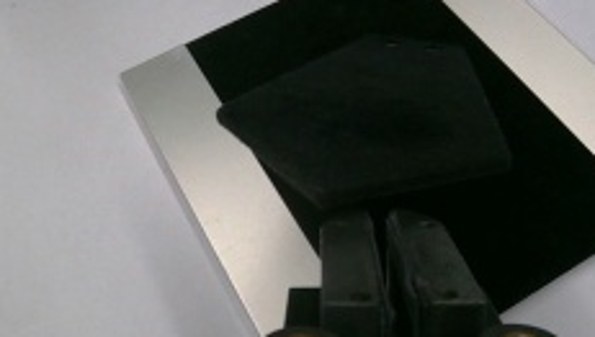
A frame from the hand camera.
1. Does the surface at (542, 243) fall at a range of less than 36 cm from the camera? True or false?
true
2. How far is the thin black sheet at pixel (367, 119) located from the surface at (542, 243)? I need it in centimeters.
roughly 8 cm
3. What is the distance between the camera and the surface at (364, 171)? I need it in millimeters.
200 mm or so.
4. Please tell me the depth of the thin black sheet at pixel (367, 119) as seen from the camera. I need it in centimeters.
Looks like 21 cm.
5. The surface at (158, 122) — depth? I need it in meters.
Somewhere near 0.23 m.
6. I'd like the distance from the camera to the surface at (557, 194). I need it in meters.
I'd estimate 0.19 m.
